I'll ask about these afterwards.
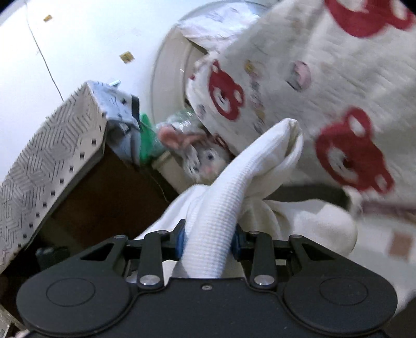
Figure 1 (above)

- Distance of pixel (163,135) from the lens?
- about 803 millimetres
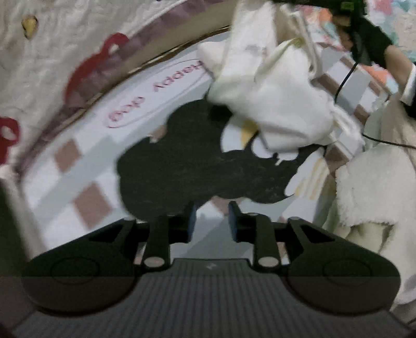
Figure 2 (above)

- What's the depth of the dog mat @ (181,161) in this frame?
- about 336 millimetres
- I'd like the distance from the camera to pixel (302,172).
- about 334 millimetres
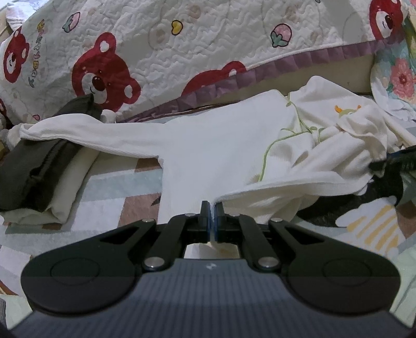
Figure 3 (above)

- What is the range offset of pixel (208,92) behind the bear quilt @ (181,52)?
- about 70 millimetres
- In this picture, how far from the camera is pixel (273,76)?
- about 503 millimetres
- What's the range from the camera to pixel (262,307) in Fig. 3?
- about 43 millimetres
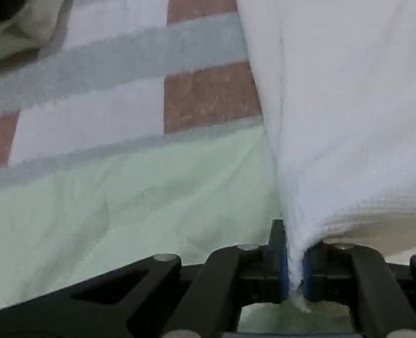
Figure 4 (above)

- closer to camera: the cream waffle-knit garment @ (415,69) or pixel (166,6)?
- the cream waffle-knit garment @ (415,69)
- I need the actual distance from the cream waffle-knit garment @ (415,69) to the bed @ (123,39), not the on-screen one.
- about 248 millimetres
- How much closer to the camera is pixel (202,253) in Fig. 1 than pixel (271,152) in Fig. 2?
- 253 millimetres
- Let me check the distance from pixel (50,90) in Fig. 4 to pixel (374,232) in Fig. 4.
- about 288 millimetres
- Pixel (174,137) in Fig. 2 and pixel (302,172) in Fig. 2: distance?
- about 241 millimetres
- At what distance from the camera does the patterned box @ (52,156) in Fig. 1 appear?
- about 456 millimetres
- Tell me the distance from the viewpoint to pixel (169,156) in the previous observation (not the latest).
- about 384 millimetres
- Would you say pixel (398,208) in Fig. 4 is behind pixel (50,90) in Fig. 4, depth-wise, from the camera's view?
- nope
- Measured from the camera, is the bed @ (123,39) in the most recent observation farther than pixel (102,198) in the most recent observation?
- yep
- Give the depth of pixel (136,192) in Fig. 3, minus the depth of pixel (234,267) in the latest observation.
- 237 millimetres
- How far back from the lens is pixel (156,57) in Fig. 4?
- about 309 millimetres
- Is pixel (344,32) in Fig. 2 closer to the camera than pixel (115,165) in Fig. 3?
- yep
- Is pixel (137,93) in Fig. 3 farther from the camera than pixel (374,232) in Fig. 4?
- yep
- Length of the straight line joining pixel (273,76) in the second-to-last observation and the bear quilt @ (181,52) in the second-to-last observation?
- about 261 millimetres
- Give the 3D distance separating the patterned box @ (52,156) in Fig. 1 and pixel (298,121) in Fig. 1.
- about 729 millimetres
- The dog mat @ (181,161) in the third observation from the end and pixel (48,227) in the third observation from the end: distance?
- about 307 millimetres
